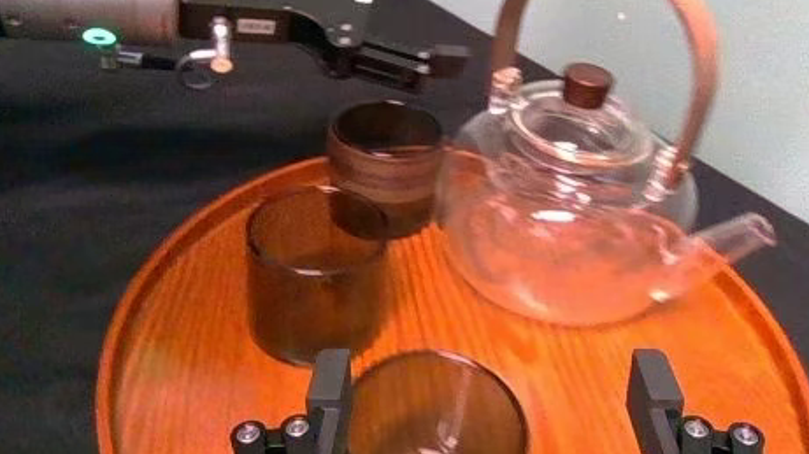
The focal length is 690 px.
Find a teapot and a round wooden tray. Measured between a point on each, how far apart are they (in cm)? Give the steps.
Teapot: pixel (565, 205), depth ≈ 34.2 cm
Round wooden tray: pixel (185, 375), depth ≈ 31.0 cm
Gap in the image plane ≈ 19.1 cm
Depth gap = 34.2 - 31.0 = 3.2 cm
Distance = sqrt(gap in the image plane^2 + depth gap^2) = sqrt(19.1^2 + 3.2^2) = 19.4 cm
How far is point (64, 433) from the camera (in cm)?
28.2
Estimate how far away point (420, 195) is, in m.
0.399
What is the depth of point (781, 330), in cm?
36.4
